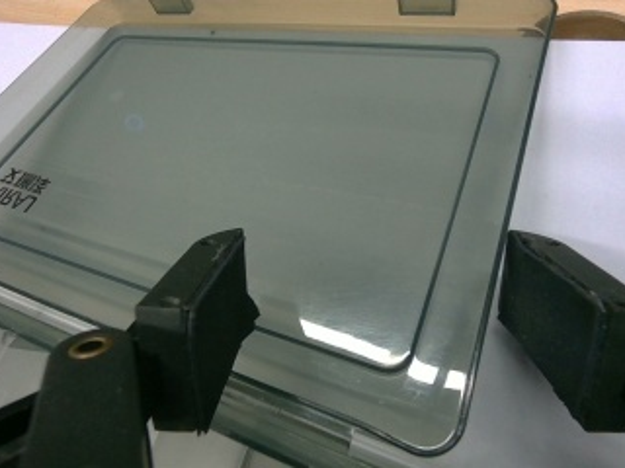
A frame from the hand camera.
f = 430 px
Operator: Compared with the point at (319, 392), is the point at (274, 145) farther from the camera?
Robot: Yep.
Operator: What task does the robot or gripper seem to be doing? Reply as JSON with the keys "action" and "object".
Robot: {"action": "reaching to grasp or move", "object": "see-through plastic lid"}
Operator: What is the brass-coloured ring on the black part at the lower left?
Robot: A round metal insert or fastener hole
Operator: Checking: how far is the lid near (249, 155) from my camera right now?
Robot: About 147 mm.
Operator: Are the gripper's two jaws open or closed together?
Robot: The jaws are open, with a wide gap between them.
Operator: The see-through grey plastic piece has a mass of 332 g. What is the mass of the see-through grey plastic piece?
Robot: 332 g
